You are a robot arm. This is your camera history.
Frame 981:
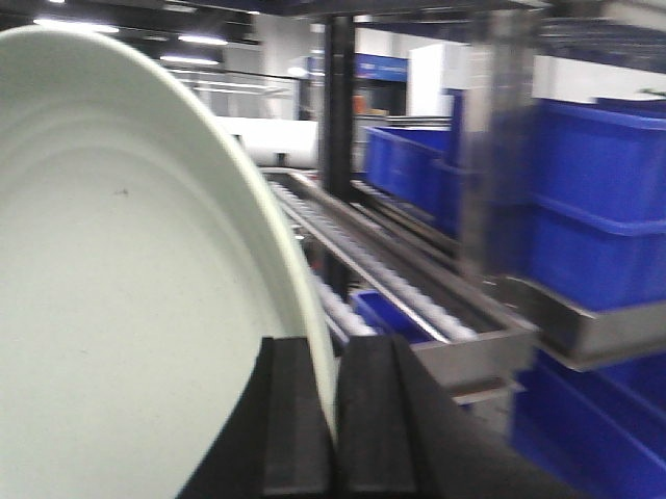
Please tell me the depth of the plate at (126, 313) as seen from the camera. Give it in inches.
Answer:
About 6.7 inches from the camera.
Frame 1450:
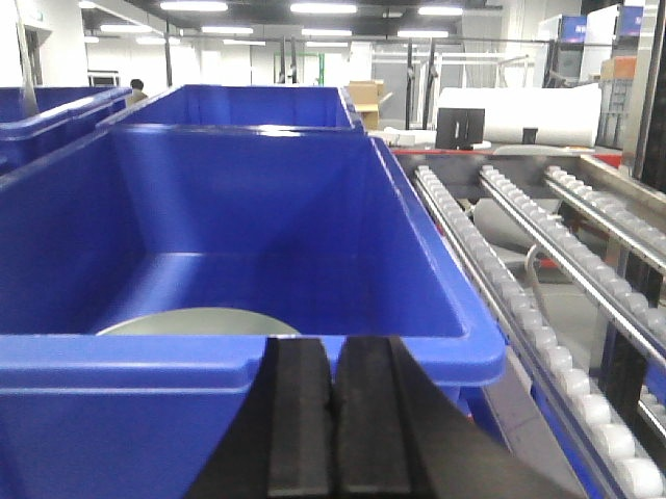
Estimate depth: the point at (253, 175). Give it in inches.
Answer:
The depth is 26.1 inches.
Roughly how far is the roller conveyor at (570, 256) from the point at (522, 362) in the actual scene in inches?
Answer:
Looks like 10.8 inches.
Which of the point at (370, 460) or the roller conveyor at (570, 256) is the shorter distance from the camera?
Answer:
The point at (370, 460) is the nearer one.
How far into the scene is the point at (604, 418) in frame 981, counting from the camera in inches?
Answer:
43.6 inches.
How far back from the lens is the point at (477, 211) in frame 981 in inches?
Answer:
That's 31.0 inches.
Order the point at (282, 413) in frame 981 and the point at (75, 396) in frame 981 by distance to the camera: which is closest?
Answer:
Looks like the point at (282, 413) in frame 981.
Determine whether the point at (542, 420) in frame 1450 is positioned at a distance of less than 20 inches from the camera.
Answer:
yep
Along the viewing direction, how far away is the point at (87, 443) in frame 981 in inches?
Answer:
6.7 inches, roughly.
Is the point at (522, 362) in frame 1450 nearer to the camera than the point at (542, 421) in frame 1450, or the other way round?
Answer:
The closer one is the point at (542, 421) in frame 1450.
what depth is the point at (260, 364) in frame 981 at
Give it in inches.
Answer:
I'd estimate 3.8 inches.
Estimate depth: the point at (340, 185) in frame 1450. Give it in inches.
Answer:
26.6 inches.
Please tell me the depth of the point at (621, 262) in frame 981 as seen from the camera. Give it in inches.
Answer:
The camera is 28.9 inches from the point at (621, 262) in frame 981.
